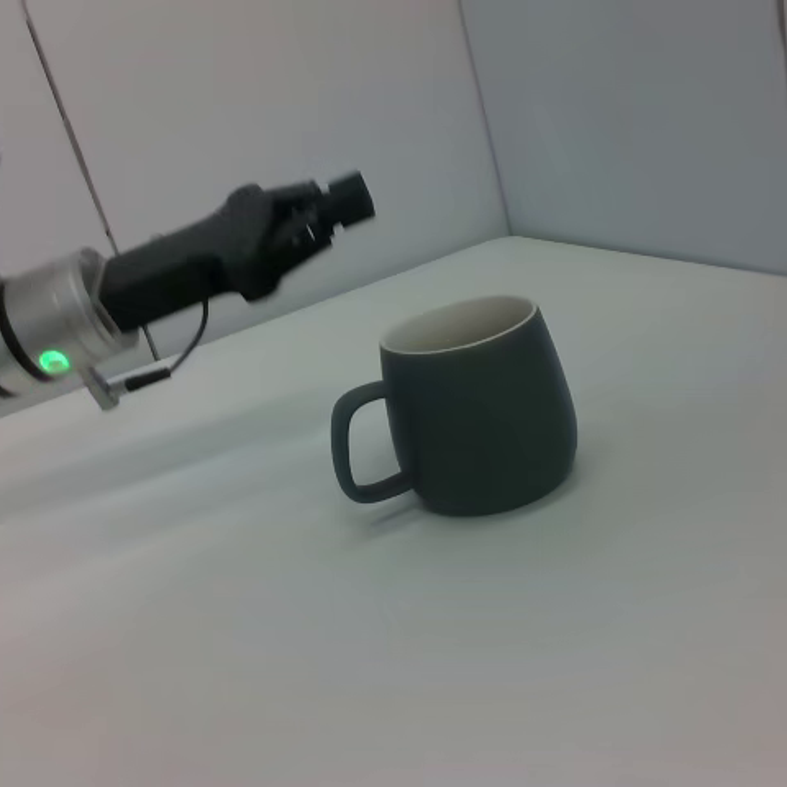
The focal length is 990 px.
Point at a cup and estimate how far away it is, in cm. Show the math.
Position in the image: (473, 386)
Edge pixels: (332, 444), (565, 386)
Span in pixels = √((565 − 332)² + (444 − 386)²) = 240 px
Physical span ≈ 12.0 cm
Depth = focal length × physical span ÷ span in pixels = 990 × 12.0 ÷ 240 = 49.5 cm
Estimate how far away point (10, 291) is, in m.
0.54
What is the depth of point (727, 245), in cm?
73.8
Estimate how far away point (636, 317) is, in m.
0.70
